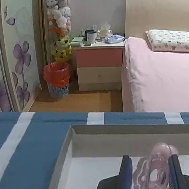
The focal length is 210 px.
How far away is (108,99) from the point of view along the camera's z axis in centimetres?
188.0

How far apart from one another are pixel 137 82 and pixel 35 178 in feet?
3.299

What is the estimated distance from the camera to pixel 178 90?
1.059 meters

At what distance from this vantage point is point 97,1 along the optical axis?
6.482 ft

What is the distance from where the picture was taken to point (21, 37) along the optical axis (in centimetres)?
166.6

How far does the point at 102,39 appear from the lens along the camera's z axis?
1943 mm

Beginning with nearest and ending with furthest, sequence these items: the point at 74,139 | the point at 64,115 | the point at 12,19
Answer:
the point at 74,139 → the point at 64,115 → the point at 12,19

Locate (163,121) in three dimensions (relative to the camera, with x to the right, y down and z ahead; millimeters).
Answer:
(110, 43, 318)

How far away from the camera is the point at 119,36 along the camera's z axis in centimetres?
196.4

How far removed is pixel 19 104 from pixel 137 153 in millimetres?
1561

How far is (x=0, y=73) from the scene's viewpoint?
1.403 metres

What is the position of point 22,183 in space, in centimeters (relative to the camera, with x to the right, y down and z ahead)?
(-9.5, 10.4, 23.0)

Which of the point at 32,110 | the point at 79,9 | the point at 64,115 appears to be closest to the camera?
the point at 64,115

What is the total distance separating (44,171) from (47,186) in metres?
0.025

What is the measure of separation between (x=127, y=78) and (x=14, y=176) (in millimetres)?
1198

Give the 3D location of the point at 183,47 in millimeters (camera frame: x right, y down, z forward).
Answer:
(727, -408, 1597)

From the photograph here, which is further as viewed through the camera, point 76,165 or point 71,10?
point 71,10

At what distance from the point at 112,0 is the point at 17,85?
1.205 m

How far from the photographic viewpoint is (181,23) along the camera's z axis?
1.888m

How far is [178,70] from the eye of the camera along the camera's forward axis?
129.0cm

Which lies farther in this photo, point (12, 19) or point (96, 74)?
point (96, 74)

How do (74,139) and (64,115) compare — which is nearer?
(74,139)

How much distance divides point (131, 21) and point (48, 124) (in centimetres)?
184.3
